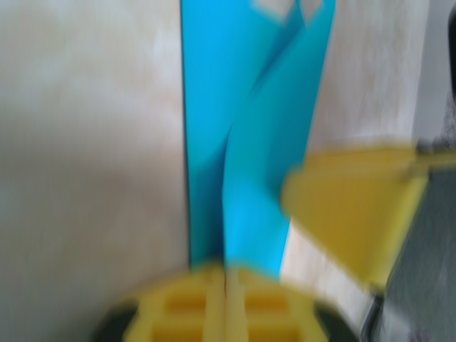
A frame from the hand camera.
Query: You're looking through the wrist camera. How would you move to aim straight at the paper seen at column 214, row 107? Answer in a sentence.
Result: To aim the arm at the paper seen at column 214, row 107, jog it 0.3 cm left and 5.3 cm up.
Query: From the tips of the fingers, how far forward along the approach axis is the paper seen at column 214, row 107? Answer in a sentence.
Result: The approach depth from the fingertips to the paper seen at column 214, row 107 is about 1.5 cm.
